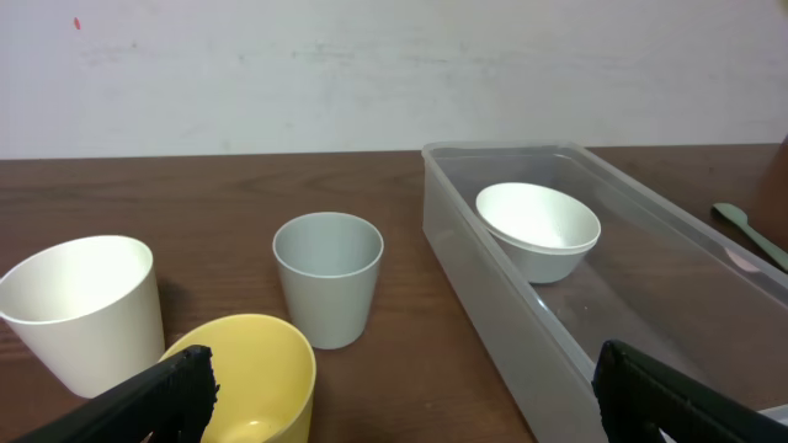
Q1. is the container located at x=658, y=293 down or up from the white bowl located at x=543, y=225 in the frame
A1. down

Q2. From the gripper's fingertips, is the white cup located at x=78, y=282 at most 18 centimeters away in a straight line? Reply YES or NO.
A2. NO

Q3. Getting the white cup located at x=78, y=282 to the container located at x=658, y=293 means moving it which way on screen, right or left?
A3. right

Q4. Relative position in the image: is the white bowl located at x=543, y=225 right or left of the yellow cup located at x=264, y=356?
A4. right

Q5. To get to the white cup located at x=78, y=282, what vertical direction in the photo does the yellow cup located at x=264, y=356 need to move in?
A5. up

Q6. Would getting the white bowl located at x=543, y=225 to the yellow cup located at x=264, y=356 involve moving it closer to the camera or farther from the camera?
A6. closer

